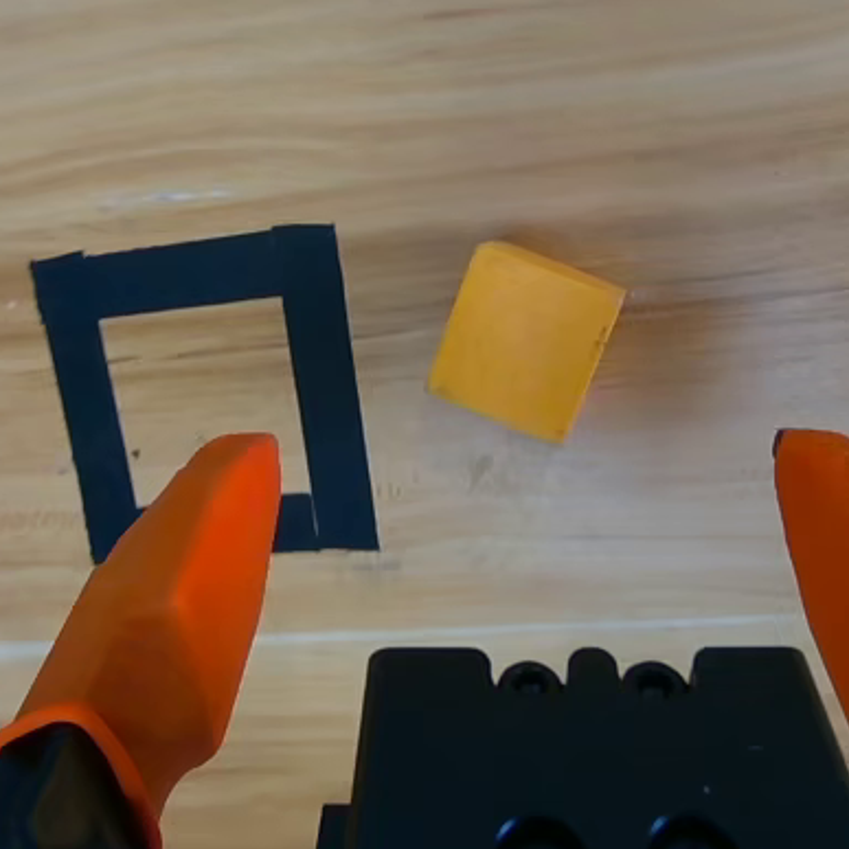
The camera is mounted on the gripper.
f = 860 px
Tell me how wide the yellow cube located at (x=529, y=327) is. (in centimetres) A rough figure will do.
4 cm
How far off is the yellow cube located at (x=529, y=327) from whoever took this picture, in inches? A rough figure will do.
8 in
